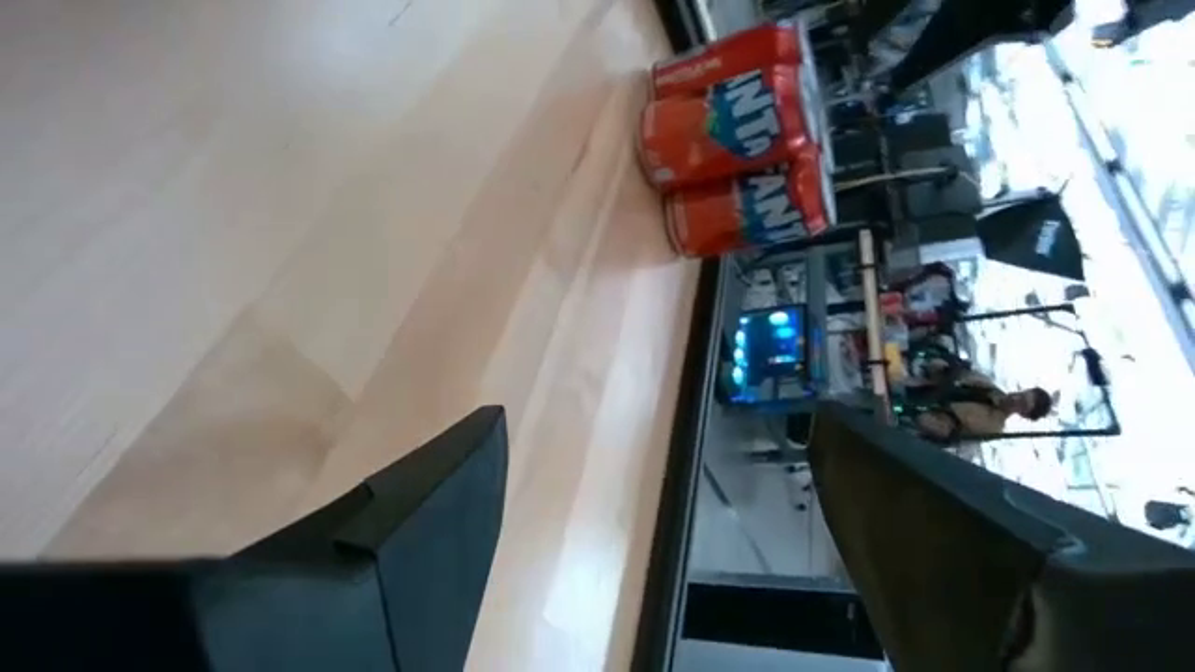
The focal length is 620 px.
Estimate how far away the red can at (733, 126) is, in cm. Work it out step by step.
True size ≈ 11.7 cm
Opposite edges: (642, 149), (801, 109)
Size in the image = sqrt((801 - 642)^2 + (149 - 109)^2) = 164 px
Distance = focal length * true size / size in the image = 620 * 11.7 / 164 = 44.2 cm
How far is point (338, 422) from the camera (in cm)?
20.6
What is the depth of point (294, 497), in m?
0.188
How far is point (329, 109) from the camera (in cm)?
21.6
